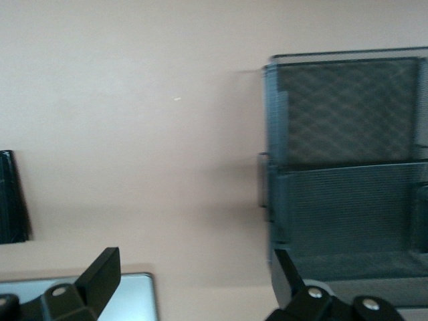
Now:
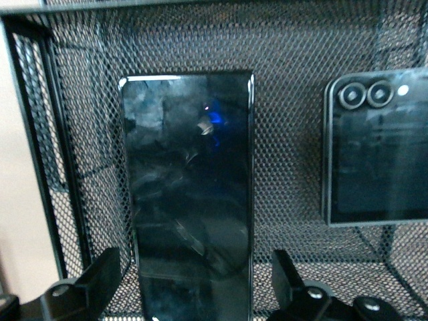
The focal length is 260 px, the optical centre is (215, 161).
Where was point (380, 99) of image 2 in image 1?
out of view
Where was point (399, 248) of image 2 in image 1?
out of view
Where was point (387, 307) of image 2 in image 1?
on the gripper
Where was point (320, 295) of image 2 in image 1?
on the gripper
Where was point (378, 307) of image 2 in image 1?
on the gripper
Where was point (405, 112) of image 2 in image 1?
out of view
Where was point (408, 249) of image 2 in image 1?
out of view
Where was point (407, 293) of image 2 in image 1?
out of view
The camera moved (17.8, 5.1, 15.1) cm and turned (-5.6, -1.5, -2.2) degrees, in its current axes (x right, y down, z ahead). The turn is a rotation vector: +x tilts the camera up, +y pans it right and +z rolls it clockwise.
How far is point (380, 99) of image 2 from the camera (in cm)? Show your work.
Same point in image 1: out of view, so can't triangulate
Estimated depth ≈ 12.8 cm
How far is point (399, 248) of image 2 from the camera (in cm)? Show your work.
Same point in image 1: out of view, so can't triangulate
Estimated depth ≈ 20.9 cm
